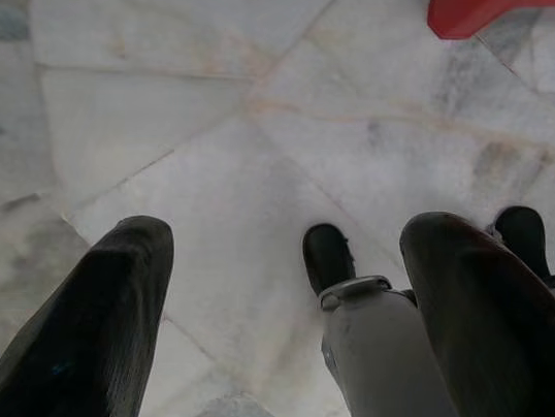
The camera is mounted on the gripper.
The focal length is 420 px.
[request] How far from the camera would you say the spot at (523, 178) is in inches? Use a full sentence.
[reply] The distance from the camera to the spot at (523, 178) is 25.7 inches.
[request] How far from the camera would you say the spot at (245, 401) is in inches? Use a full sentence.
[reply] The distance from the camera to the spot at (245, 401) is 27.0 inches.
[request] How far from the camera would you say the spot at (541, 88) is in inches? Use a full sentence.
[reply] The distance from the camera to the spot at (541, 88) is 25.3 inches.
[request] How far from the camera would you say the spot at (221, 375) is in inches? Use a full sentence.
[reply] The distance from the camera to the spot at (221, 375) is 26.8 inches.
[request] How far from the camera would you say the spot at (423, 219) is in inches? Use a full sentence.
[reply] The distance from the camera to the spot at (423, 219) is 4.1 inches.
